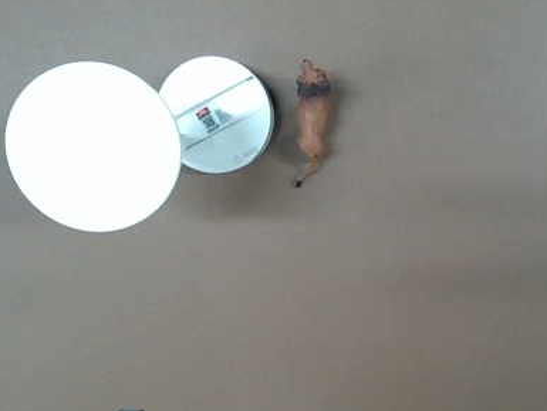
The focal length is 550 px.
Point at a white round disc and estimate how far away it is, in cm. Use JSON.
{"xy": [91, 134], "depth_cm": 38.3}
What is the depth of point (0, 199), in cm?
61.0
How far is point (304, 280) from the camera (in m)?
0.64
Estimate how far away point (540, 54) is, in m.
0.59
